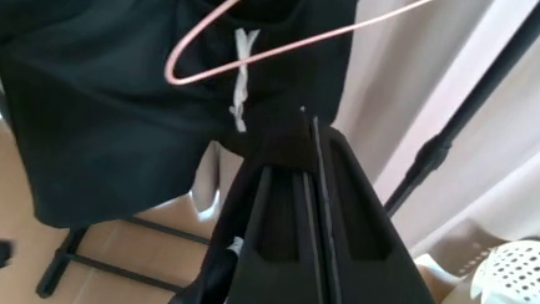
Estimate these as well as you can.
> What distance is there between pixel x=279, y=165 and pixel x=398, y=160, in millimetres?
823 mm
> What distance is there between pixel x=508, y=243 and pixel x=408, y=136, in millimetres?
518 mm
> What distance is there between pixel x=190, y=71 and pixel x=136, y=239, in millimetres?
952 mm
> Please verify whether the lens is less than 600 mm from pixel x=136, y=239. (Y/N)
N
> When you look at this photo, can you tell me which of the two, pixel x=508, y=243 or pixel x=210, y=94, is positioned farther away from the camera that took it?
Pixel x=508, y=243
> I'd like the distance from the camera to pixel x=408, y=136. (Unit: millimetres)
813 mm
> What distance separates pixel x=398, y=160 from the camera, in millimetres?
884 mm
